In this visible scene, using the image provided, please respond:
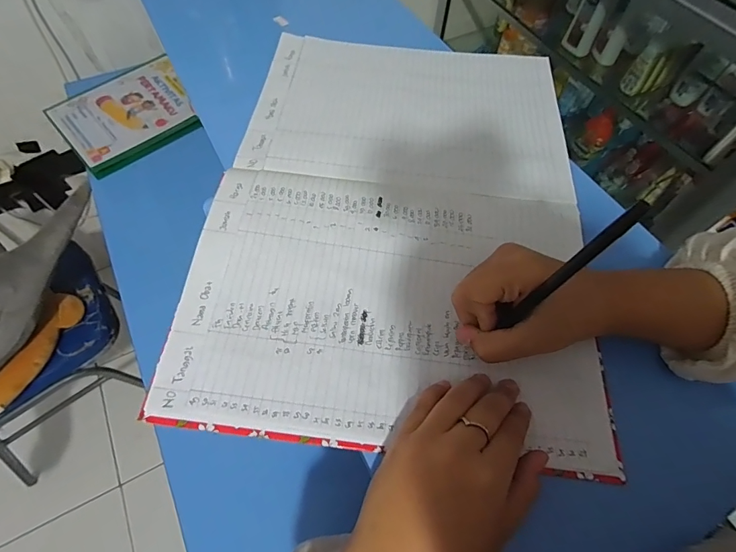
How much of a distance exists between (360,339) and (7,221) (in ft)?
4.569

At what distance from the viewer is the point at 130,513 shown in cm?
117.4

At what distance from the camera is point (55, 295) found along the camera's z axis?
0.924 metres

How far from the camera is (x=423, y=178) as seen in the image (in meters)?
0.351

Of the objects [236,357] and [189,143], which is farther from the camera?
[189,143]

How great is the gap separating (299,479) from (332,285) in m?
0.384

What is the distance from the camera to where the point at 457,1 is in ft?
4.395

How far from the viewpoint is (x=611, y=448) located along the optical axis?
26.2 cm

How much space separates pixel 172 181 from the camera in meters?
0.824

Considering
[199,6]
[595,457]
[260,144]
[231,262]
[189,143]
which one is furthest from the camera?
[189,143]

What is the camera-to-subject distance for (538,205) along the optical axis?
13.35 inches

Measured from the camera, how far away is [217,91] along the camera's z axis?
0.802 m

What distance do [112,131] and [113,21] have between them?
1.061ft

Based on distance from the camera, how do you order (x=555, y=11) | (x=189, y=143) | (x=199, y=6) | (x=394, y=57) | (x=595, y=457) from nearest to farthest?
1. (x=595, y=457)
2. (x=394, y=57)
3. (x=199, y=6)
4. (x=189, y=143)
5. (x=555, y=11)

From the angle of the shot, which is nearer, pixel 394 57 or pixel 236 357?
pixel 236 357

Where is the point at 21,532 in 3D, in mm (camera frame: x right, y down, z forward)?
(-1022, 756, 1188)

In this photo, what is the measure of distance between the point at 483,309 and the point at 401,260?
0.081 metres

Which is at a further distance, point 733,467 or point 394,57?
point 394,57

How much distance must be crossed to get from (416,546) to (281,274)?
0.190 meters

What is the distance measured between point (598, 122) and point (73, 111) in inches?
50.19

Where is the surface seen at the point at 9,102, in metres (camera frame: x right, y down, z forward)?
(-0.910, -0.442, 0.991)

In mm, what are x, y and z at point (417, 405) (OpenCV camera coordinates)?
(31, 81, 254)

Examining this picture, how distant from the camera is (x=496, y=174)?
356 mm
